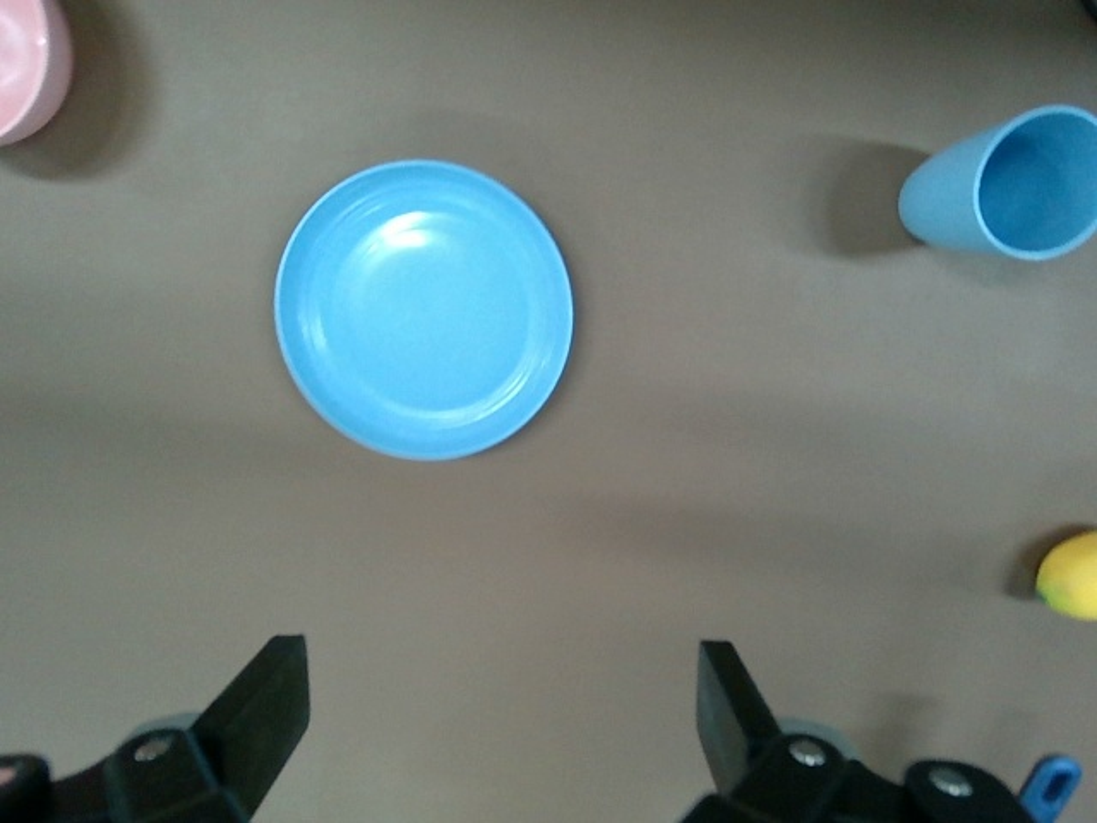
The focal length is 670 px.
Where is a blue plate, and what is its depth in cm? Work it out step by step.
Pixel: (424, 309)
Edge pixels: (316, 202), (531, 417)
Span in the image = sqrt((531 - 316)^2 + (417 - 202)^2) = 304 px
Actual span: about 20.1 cm
Depth = focal length * actual span / span in the image = 670 * 20.1 / 304 = 44.3 cm
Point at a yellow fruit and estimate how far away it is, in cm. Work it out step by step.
Pixel: (1070, 575)
Edge pixels: (1066, 539), (1066, 614)
Span in the image = 614 - 539 = 75 px
Actual span: about 5.6 cm
Depth = focal length * actual span / span in the image = 670 * 5.6 / 75 = 50.0 cm
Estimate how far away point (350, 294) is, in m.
0.459
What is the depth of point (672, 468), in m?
0.496
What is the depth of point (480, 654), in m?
0.527
